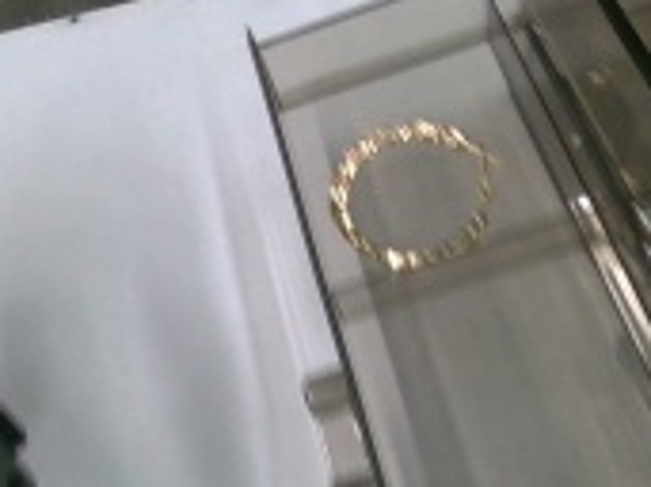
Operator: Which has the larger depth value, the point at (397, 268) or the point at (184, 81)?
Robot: The point at (184, 81).
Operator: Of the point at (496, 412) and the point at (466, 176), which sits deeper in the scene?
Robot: The point at (466, 176).
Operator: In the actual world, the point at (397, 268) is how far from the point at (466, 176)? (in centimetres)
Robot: 4.0 centimetres.
